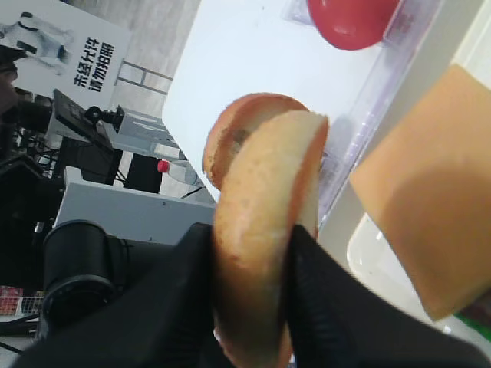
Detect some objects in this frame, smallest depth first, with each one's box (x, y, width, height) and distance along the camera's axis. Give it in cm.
- orange cheese slice: [351, 66, 140, 253]; 18.0 cm
- red ball: [308, 0, 91, 51]; 25.2 cm
- white plastic tray: [318, 0, 173, 358]; 27.1 cm
- clear plastic container: [286, 0, 157, 226]; 29.8 cm
- white plastic tray: [163, 0, 277, 215]; 49.3 cm
- plastic bottle with red cap: [157, 160, 42, 26]; 103.8 cm
- black monitor: [54, 89, 60, 65]; 105.0 cm
- white sign: [0, 0, 131, 109]; 240.1 cm

